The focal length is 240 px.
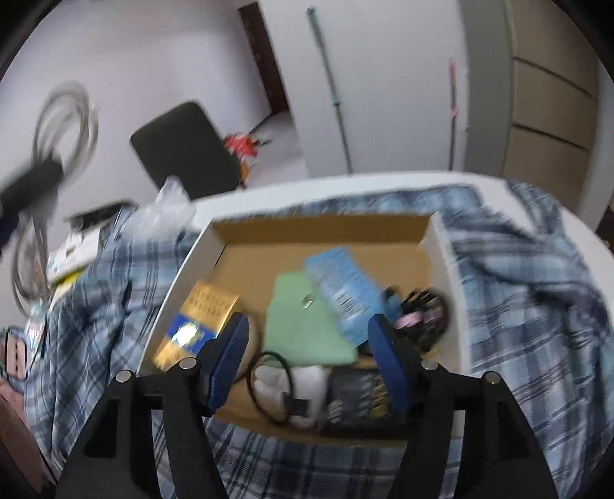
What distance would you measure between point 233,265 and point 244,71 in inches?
146.58

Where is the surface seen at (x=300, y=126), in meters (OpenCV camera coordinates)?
(-0.031, -0.722, 1.167)

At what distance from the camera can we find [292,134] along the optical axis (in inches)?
103.92

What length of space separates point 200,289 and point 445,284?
0.201 meters

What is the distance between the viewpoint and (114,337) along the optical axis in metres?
0.215

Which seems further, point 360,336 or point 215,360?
point 360,336

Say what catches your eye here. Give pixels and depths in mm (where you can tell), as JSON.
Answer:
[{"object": "blue plaid shirt", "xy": [529, 291]}, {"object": "blue packet", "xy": [345, 284], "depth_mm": 168}, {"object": "black card", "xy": [360, 399], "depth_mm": 126}, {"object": "dark cord", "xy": [426, 311]}, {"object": "green cloth", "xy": [302, 326], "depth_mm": 181}, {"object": "box", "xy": [441, 245], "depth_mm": 170}]

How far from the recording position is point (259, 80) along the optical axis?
3054mm

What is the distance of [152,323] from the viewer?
22.9cm

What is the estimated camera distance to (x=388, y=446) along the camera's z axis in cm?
9.3

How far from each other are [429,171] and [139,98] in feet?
7.384

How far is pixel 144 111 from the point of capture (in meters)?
1.353

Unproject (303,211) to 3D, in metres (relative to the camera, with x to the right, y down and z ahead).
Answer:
(-0.003, -0.058, 0.301)

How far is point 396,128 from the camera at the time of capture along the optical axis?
3.413 feet

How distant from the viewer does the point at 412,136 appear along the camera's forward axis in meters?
1.046

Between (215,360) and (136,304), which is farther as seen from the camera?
(136,304)

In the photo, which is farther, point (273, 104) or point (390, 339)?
point (273, 104)

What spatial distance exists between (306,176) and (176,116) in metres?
1.256
